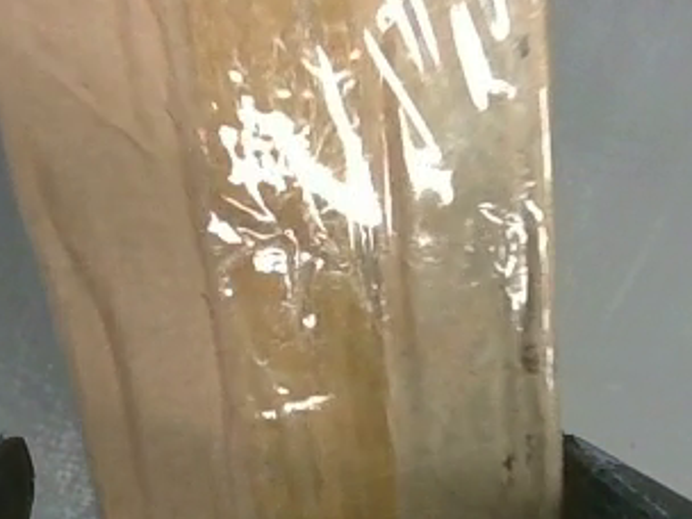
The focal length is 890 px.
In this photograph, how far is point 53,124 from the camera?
0.100 m

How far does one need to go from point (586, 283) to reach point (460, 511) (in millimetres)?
214

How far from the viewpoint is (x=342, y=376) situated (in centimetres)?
11.1

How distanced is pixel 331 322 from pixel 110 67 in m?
0.039

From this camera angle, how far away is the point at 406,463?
0.379 feet

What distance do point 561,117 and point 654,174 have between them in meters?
0.041

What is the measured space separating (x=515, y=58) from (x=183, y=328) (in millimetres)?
50

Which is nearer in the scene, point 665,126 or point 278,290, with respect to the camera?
point 278,290

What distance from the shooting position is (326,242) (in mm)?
107

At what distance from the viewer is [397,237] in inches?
4.29

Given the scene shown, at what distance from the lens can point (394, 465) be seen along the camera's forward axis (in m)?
0.115

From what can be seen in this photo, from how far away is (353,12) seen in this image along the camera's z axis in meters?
0.103

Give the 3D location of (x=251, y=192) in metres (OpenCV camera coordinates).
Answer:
(-0.011, -0.008, 0.104)

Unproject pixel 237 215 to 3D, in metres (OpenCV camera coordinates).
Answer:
(-0.013, -0.005, 0.105)

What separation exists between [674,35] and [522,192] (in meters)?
0.223

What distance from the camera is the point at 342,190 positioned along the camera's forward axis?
0.350ft

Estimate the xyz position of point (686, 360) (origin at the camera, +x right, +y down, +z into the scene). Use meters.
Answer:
(0.126, 0.038, 0.338)

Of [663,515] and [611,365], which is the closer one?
[663,515]

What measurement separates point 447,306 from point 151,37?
0.155 feet

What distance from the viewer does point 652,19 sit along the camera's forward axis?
0.994ft

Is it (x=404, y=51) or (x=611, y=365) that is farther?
(x=611, y=365)
